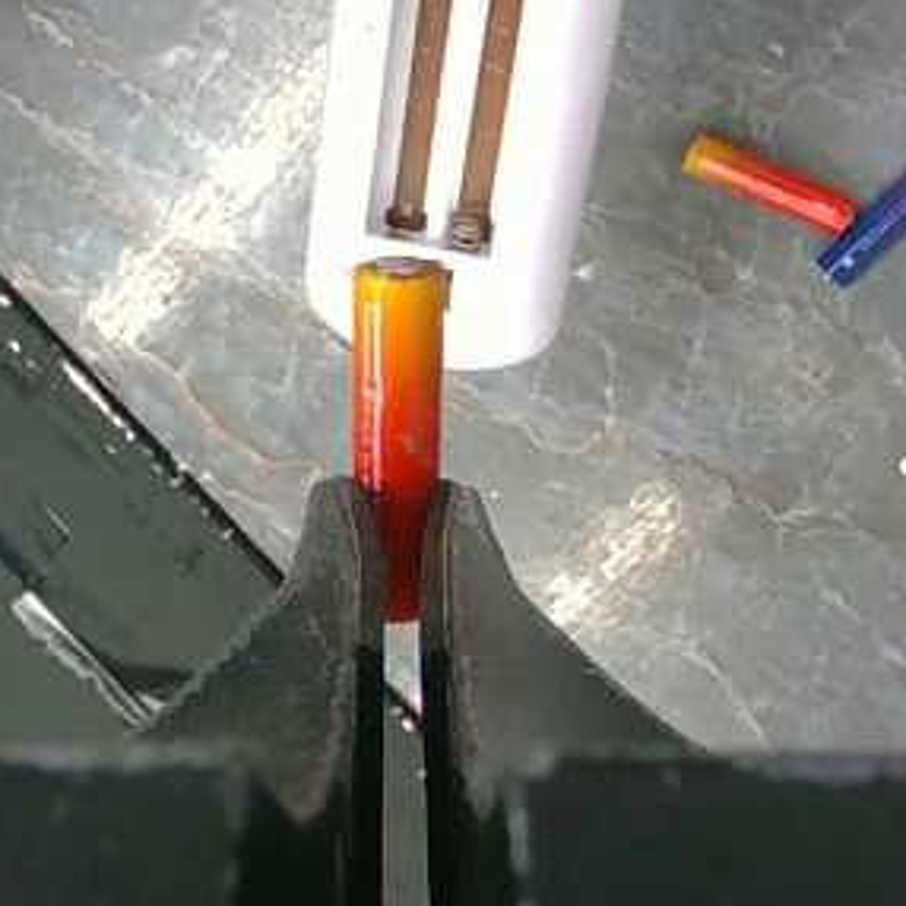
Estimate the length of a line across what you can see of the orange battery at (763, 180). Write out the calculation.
True size ≈ 4.3 cm
Opposite edges: (688, 150), (852, 217)
Size in the image = √((852 − 688)² + (217 − 150)²) = 177 px
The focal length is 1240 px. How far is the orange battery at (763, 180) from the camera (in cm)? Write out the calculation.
Distance from the camera = focal length × true size / size in the image = 1240 × 4.3 / 177 = 30.1 cm
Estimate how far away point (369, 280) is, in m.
0.136
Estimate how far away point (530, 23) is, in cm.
18.5
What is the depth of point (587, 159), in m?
0.198
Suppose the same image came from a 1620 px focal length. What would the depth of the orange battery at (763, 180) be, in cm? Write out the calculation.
Distance from the camera = focal length × true size / size in the image = 1620 × 4.3 / 177 = 39.4 cm
